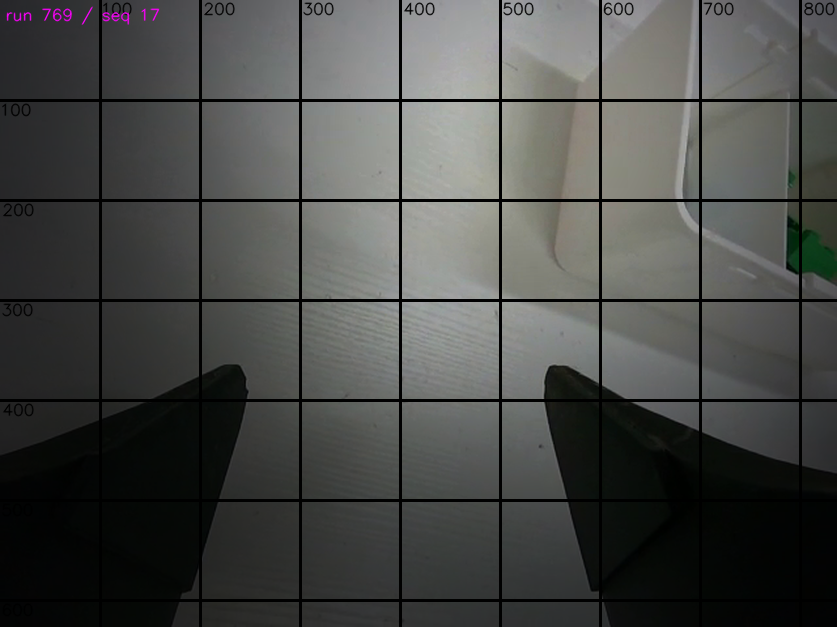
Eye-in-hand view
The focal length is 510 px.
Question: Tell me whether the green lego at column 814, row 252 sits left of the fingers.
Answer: No.

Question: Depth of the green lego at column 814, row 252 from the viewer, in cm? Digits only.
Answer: 29

